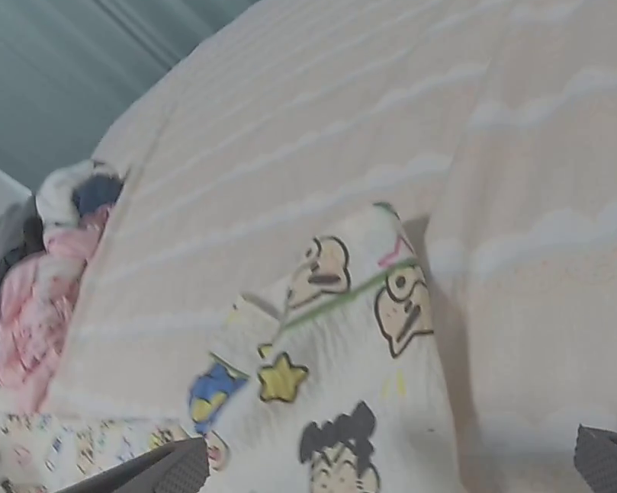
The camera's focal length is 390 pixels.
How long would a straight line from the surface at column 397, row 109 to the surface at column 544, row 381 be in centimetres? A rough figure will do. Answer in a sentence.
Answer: The 3D distance between the surface at column 397, row 109 and the surface at column 544, row 381 comes to 21 centimetres.
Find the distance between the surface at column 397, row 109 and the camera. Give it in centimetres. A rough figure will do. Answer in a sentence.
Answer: Seen from the camera, the surface at column 397, row 109 lies at a depth of 27 centimetres.
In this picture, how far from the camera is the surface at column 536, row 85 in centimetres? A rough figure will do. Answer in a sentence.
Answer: Looking through the camera, the surface at column 536, row 85 is about 18 centimetres away.
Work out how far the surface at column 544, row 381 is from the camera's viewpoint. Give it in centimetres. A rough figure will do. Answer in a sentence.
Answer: The camera is separated from the surface at column 544, row 381 by 12 centimetres.
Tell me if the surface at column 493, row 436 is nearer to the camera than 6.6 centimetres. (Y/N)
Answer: N
